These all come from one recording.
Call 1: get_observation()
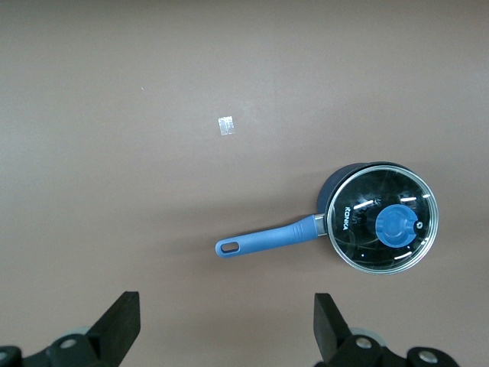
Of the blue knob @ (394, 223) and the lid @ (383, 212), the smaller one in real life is the blue knob.
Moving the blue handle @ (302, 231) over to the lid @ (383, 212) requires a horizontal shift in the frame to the right.
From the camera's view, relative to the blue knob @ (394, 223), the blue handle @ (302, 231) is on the left.
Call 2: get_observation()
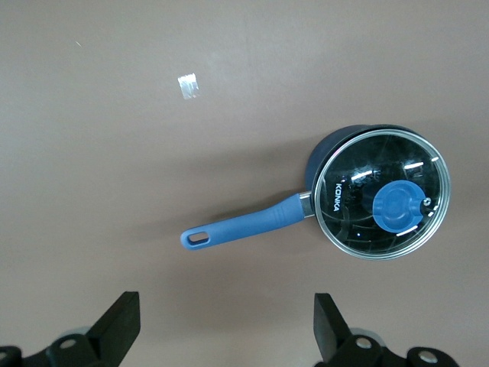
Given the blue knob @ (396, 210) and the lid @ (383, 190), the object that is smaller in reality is the blue knob.
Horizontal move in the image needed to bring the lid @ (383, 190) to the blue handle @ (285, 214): left.
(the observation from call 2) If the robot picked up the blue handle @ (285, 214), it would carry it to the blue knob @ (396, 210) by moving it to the right in the frame.
